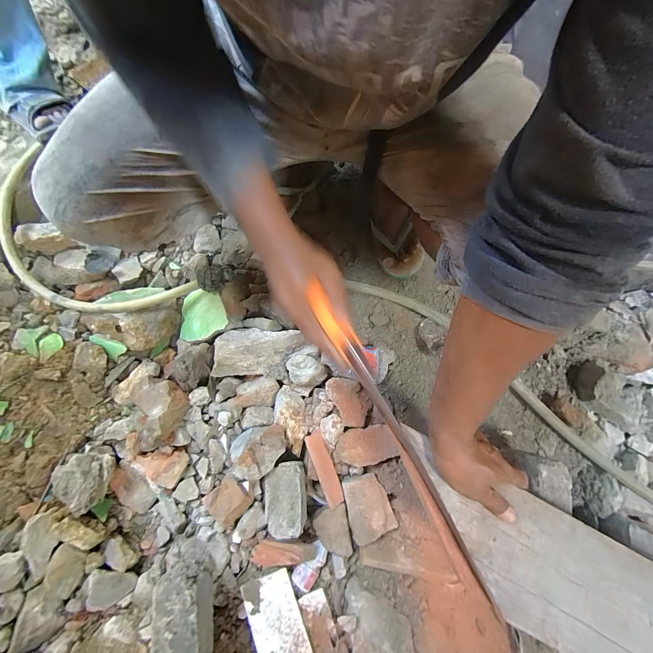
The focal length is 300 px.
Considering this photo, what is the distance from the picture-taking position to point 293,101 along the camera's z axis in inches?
14.24

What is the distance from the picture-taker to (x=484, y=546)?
1.188 feet

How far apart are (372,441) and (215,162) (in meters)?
0.511

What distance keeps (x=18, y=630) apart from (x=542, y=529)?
2.786ft

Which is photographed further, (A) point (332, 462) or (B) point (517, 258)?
(A) point (332, 462)

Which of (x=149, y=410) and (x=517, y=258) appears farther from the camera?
(x=149, y=410)

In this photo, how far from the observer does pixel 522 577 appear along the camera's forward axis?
1.176 feet

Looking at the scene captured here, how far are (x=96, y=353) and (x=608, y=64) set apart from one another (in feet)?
2.715

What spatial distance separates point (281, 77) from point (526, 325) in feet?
1.233

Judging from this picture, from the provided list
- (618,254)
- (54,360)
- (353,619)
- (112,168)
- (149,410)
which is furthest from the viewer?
(54,360)

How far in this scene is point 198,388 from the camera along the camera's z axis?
63.5 centimetres

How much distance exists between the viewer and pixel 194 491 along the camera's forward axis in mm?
567

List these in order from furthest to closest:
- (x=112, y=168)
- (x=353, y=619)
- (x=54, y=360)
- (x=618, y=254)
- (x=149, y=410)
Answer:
1. (x=54, y=360)
2. (x=149, y=410)
3. (x=353, y=619)
4. (x=112, y=168)
5. (x=618, y=254)

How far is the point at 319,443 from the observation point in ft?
1.881

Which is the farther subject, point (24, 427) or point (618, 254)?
point (24, 427)

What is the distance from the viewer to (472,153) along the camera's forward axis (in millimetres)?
336

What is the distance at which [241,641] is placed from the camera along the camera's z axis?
510 mm

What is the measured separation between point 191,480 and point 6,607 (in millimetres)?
366

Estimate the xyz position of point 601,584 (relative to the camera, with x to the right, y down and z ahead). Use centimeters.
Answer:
(33.5, 31.5, 36.1)

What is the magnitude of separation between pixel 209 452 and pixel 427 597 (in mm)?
468

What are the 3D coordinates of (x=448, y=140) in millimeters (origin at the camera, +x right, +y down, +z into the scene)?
(143, -219, 349)

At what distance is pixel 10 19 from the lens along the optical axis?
0.610 meters

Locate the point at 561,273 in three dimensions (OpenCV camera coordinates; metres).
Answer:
(0.166, -0.037, 0.210)
